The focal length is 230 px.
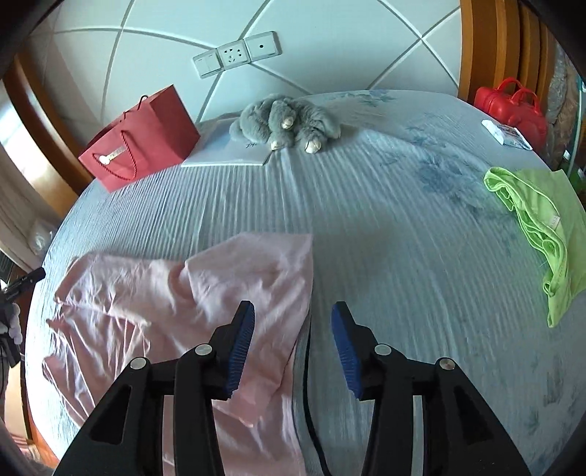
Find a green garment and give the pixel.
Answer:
(531, 226)

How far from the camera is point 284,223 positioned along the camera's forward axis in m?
0.234

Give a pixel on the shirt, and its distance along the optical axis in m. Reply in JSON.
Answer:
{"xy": [189, 293], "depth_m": 0.203}

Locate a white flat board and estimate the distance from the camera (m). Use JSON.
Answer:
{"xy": [227, 150], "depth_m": 0.337}

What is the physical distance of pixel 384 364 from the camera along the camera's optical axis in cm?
6.8

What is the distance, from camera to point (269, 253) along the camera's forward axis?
0.205m

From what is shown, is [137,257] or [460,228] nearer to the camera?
[460,228]

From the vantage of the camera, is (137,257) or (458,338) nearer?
(458,338)

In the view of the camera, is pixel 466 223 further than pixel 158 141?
No

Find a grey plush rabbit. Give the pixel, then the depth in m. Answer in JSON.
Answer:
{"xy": [289, 119], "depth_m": 0.267}

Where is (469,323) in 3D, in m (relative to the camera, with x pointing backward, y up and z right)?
(-0.139, -0.064, 0.151)

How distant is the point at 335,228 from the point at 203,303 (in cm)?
14.4

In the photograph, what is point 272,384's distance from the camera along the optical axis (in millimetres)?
147

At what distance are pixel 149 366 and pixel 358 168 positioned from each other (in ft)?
0.894

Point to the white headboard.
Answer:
[329, 47]

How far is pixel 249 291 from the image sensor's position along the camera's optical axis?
185 millimetres

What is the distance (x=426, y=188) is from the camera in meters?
0.219

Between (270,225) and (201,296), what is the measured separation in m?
0.101

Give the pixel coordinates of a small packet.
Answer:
[504, 133]

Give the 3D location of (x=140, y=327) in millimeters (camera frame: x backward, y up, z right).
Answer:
(-183, -80, -154)

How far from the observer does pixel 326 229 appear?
218mm

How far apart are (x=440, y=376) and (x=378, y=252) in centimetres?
14.6

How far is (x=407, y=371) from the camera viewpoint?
0.203 ft
